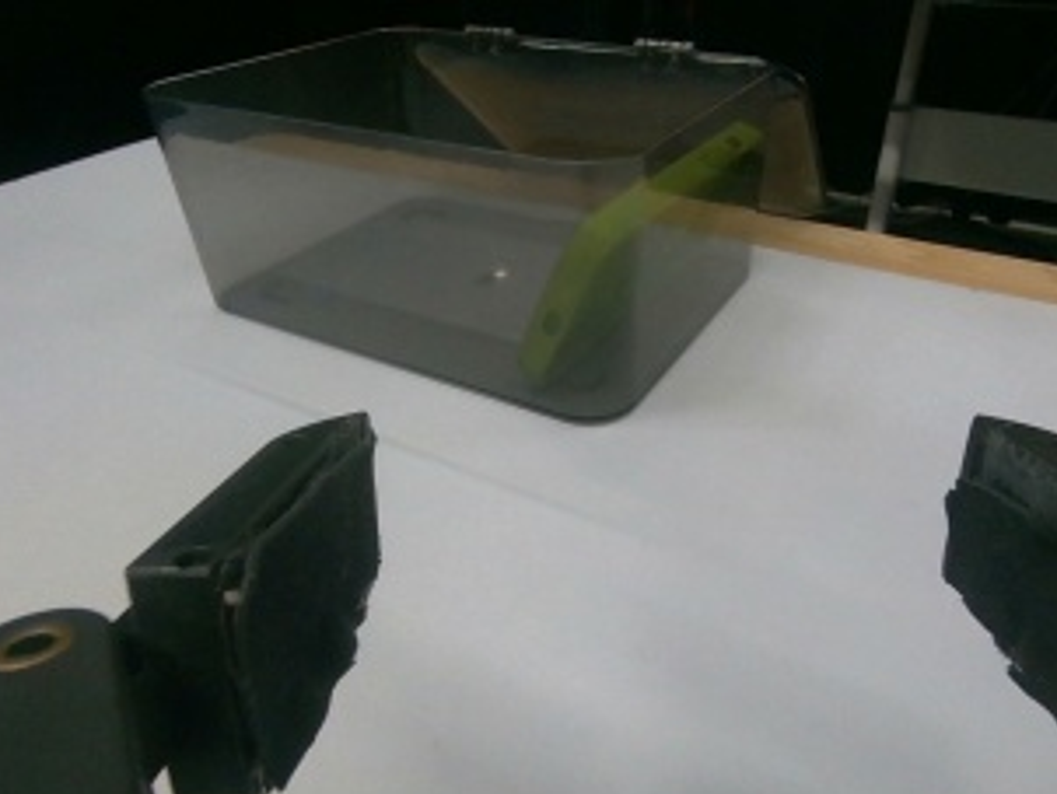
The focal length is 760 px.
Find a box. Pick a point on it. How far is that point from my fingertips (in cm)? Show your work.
Where the fingertips would meet: at (646, 463), depth ≈ 11.2 cm
Box: at (467, 194), depth ≈ 25.0 cm
Forward = object depth − fingertip depth = 25.0 − 11.2 = 13.8 cm
Right of the fingertips ≈ -4.8 cm
Down from the fingertips ≈ -8.0 cm
Distance = √(forward² + right² + down²) = √(13.8² + (-4.8)² + (-8.0)²) = 16.7 cm
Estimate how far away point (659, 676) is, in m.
0.20
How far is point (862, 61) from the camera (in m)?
1.54
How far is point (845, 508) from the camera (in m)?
0.24
